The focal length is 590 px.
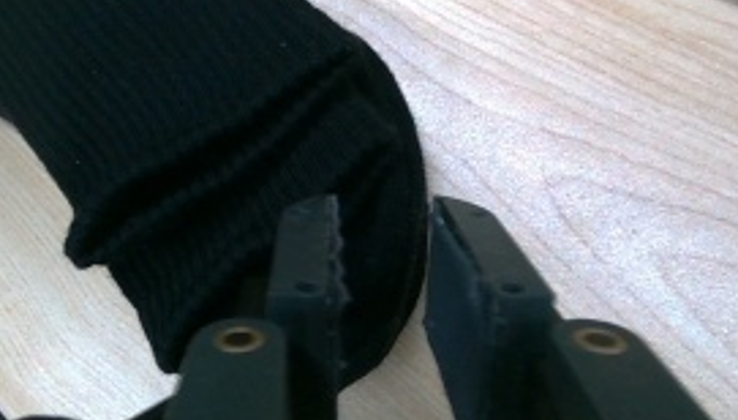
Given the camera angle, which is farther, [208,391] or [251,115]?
[251,115]

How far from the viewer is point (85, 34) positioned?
0.455ft

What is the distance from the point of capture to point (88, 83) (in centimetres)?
13.8

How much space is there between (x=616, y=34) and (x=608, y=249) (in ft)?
0.164

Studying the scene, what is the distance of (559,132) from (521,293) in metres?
0.078

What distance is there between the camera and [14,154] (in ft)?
0.558

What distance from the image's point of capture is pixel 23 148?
0.557ft

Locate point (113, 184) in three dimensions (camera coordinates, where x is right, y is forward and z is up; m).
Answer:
(-0.054, 0.120, 0.005)

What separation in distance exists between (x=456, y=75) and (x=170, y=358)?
92mm

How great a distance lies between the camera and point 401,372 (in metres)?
0.136

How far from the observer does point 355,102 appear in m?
0.122

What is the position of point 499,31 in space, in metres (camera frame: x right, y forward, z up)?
(0.031, 0.146, 0.043)

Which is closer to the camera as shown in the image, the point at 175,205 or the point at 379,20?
the point at 175,205

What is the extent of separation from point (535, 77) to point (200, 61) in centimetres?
7.8

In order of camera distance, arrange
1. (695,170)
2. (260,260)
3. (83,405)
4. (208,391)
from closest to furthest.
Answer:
1. (208,391)
2. (260,260)
3. (695,170)
4. (83,405)

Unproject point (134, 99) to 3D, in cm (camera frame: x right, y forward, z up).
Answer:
(-5.3, 13.0, 2.5)

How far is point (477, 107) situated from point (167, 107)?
0.237 feet

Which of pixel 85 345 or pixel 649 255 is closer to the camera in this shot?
pixel 649 255

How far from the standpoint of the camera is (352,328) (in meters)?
0.117

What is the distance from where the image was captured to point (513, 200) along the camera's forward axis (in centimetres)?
13.8

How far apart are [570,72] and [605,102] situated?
1.1 centimetres

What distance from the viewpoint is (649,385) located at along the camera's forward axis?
63mm

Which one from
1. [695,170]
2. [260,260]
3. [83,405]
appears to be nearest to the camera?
[260,260]
